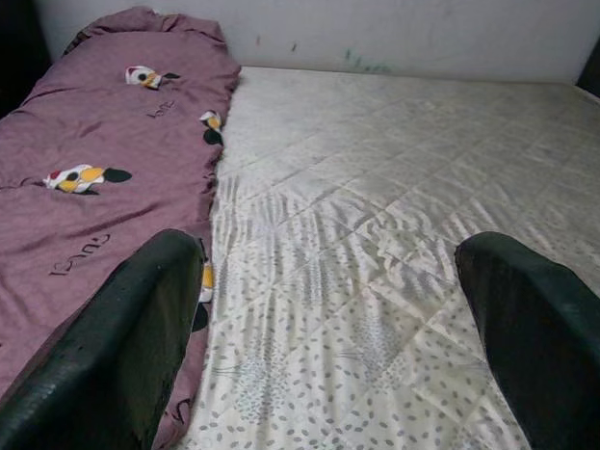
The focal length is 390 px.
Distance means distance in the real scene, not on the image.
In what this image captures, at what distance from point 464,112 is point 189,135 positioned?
0.80 meters

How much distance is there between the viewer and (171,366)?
8.4 centimetres

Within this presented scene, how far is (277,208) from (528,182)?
0.56 metres

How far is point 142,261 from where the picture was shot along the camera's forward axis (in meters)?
0.08

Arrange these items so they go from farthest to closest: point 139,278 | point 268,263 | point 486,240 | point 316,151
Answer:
point 316,151 → point 268,263 → point 486,240 → point 139,278

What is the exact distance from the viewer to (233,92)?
1.12 metres

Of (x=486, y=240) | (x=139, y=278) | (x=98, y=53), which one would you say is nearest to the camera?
(x=139, y=278)

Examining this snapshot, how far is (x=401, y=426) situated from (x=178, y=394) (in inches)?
9.31

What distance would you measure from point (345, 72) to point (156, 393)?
4.584ft

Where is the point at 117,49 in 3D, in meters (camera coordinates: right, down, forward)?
(-0.508, -0.490, 1.093)

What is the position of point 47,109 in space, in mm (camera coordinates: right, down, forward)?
(-577, -265, 898)

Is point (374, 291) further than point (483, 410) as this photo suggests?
Yes

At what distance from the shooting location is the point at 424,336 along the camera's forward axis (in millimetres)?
512

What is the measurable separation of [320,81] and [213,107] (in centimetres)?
44.6

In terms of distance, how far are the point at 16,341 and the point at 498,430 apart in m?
0.53

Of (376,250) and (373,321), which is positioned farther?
(376,250)

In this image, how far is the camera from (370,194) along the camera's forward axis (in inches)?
30.16

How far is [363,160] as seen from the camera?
868mm

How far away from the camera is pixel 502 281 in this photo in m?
0.08

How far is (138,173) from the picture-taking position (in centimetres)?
72.5

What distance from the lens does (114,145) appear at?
80.1 centimetres

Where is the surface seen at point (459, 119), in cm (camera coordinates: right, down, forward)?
(45.2, -29.9, 110.2)
